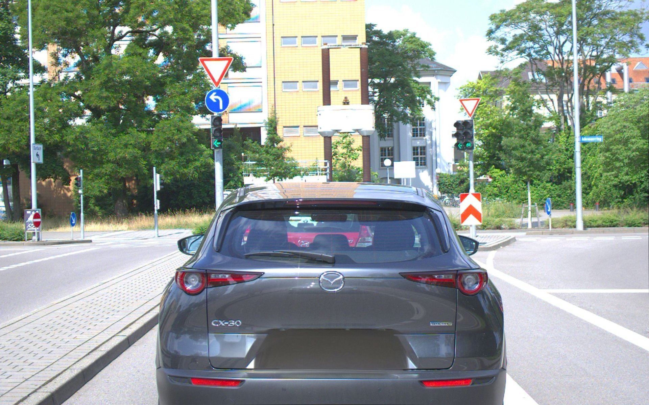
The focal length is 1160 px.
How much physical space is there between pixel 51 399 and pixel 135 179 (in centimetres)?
6489

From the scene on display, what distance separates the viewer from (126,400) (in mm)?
8263

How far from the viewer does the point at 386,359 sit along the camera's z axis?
17.9 ft

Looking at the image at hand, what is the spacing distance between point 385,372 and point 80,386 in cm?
343

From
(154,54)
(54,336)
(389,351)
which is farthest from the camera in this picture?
(154,54)

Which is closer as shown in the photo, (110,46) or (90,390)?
(90,390)

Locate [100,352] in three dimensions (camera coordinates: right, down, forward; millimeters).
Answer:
(-1871, 1296, 9767)

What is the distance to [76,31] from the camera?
66257 millimetres

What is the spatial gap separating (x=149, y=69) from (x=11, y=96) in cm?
790

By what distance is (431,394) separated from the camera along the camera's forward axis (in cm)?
533

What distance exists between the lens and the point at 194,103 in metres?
67.8

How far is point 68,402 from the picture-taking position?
26.2 ft

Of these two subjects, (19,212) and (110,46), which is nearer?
(110,46)

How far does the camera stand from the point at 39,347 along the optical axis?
33.0ft

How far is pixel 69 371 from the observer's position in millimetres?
8801

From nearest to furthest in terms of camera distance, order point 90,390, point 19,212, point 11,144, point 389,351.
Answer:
1. point 389,351
2. point 90,390
3. point 11,144
4. point 19,212

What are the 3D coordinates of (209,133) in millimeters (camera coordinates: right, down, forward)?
(-7547, -4355, 77687)

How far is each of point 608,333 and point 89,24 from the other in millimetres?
55878

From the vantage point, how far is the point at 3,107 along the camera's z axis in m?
63.3

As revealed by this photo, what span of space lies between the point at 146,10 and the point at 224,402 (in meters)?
62.4

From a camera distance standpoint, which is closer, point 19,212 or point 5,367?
point 5,367

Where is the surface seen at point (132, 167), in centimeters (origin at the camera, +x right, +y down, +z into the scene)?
(-1075, -172, 6554)

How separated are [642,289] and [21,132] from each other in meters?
50.4
